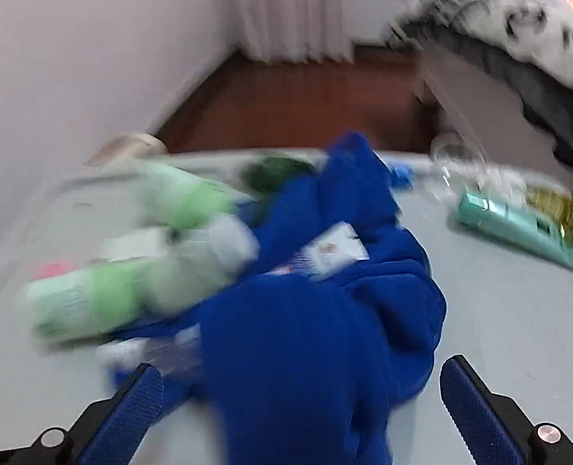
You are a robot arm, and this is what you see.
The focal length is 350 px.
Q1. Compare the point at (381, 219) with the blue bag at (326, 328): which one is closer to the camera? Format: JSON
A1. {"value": "blue bag at (326, 328)"}

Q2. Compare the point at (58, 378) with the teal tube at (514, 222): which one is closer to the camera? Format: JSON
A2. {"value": "point at (58, 378)"}

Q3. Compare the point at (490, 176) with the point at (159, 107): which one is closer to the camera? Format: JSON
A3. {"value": "point at (490, 176)"}

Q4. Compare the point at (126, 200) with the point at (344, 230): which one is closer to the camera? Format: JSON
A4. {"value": "point at (344, 230)"}

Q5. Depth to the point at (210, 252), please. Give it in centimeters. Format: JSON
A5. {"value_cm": 19.7}

